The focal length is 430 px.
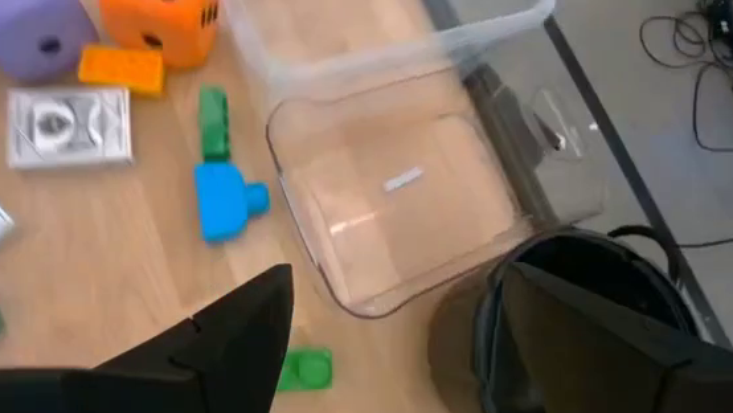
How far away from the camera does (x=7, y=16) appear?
301mm

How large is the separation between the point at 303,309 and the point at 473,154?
0.24 m

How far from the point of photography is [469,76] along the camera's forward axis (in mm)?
490

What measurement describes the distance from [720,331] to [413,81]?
168.9cm

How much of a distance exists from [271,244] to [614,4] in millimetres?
2108

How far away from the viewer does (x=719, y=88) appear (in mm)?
1880

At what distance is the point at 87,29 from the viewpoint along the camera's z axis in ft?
1.17

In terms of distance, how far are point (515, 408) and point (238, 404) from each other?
0.38 metres

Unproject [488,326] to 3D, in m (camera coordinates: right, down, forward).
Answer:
(0.075, 0.074, 0.264)

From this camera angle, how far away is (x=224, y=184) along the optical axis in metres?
0.35

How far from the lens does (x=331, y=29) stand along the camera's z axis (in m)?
0.46

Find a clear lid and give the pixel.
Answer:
[392, 197]

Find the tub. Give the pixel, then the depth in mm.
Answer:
(380, 19), 482 mm

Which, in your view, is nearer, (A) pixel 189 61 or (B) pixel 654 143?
(A) pixel 189 61

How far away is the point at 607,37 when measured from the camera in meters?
1.80

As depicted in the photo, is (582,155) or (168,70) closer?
(168,70)

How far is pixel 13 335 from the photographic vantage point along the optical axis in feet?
1.01

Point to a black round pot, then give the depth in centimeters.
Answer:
[615, 283], 32.9 centimeters

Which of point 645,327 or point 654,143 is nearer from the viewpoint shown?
point 645,327

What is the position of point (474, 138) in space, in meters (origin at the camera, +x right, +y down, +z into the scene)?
(0.117, -0.074, 0.468)
